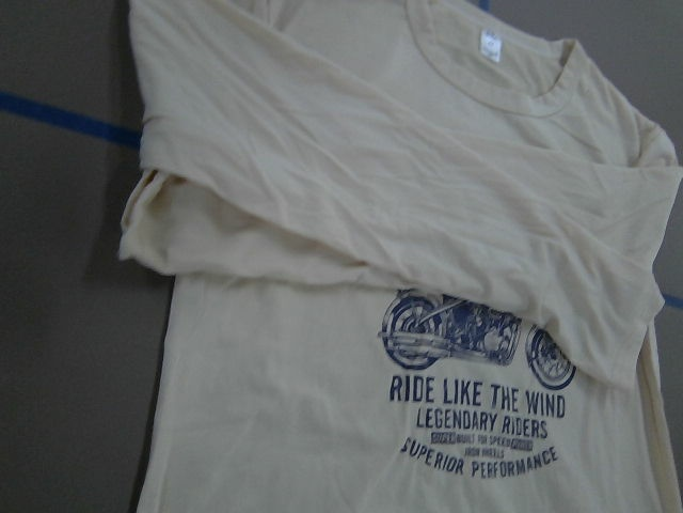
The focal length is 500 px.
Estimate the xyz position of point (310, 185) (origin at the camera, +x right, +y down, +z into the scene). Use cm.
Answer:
(-1.9, -4.3, 28.7)

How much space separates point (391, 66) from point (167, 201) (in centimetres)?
17.9

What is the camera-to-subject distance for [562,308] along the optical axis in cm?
38.0

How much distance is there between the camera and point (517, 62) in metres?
0.390

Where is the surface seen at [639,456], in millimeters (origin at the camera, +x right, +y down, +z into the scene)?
(240, 159, 399)

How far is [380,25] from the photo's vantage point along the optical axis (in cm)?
33.8

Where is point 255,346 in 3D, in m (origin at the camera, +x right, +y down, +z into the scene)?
(-0.047, 0.047, 0.270)

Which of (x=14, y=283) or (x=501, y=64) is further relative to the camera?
(x=501, y=64)

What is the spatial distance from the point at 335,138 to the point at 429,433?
199 millimetres

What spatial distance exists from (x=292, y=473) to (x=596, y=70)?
16.05 inches

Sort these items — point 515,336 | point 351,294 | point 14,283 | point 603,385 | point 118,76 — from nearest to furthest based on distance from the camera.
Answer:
point 14,283 < point 118,76 < point 351,294 < point 515,336 < point 603,385

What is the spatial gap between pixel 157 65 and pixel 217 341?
0.149 meters

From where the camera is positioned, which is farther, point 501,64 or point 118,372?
point 501,64

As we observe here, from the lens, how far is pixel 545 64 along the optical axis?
404mm

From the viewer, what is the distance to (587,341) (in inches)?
15.28

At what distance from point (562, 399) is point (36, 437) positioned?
1.116 feet

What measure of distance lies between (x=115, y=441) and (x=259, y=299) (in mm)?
98

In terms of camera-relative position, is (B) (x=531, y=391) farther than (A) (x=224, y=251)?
Yes

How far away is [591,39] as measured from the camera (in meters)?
0.435

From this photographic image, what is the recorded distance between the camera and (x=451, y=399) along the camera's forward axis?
33.4 cm

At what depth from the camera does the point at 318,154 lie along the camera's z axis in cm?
29.4

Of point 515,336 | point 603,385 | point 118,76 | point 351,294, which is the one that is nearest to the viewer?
point 118,76

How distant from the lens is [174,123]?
25.4 centimetres
